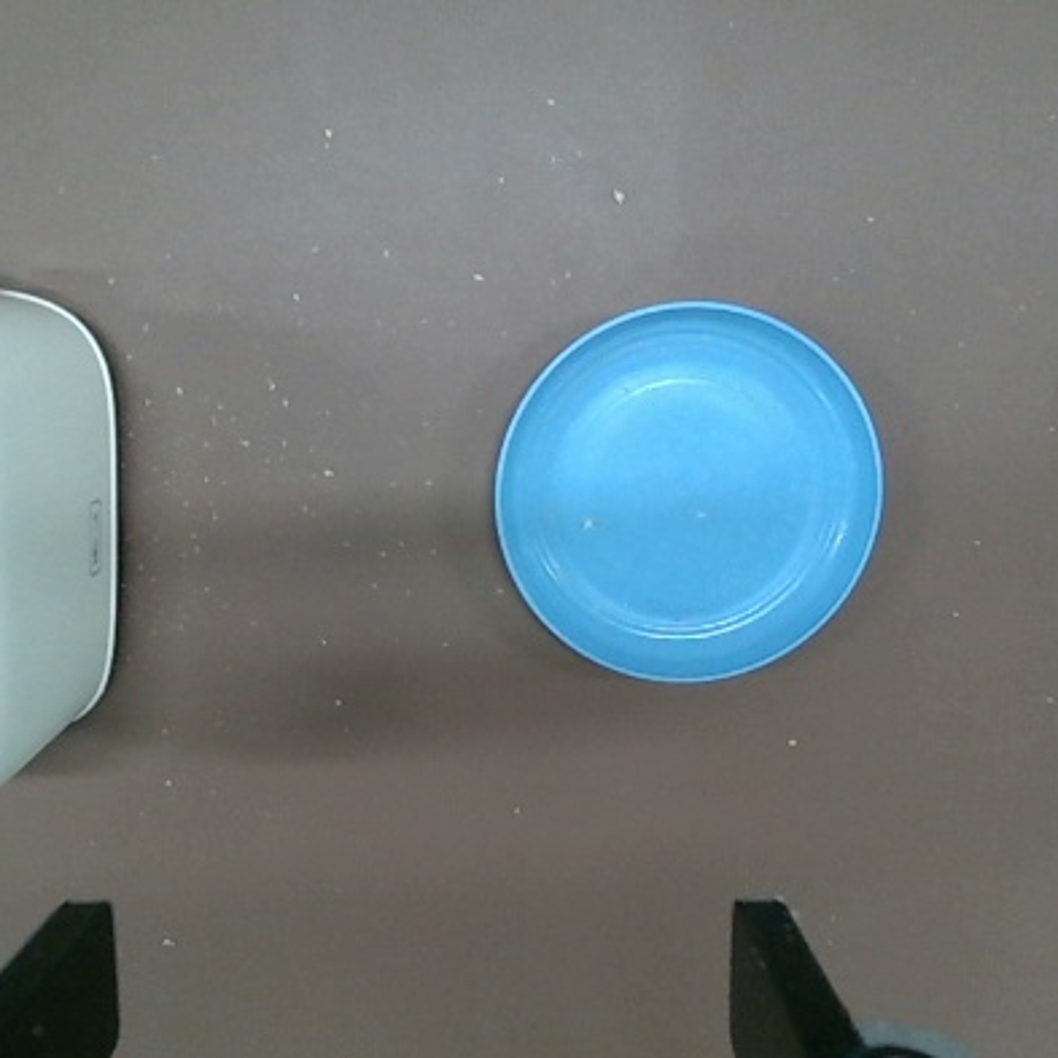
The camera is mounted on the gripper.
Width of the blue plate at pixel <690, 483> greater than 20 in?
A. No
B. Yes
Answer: A
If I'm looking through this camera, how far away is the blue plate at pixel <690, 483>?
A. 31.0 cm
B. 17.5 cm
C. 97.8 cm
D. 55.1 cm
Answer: D
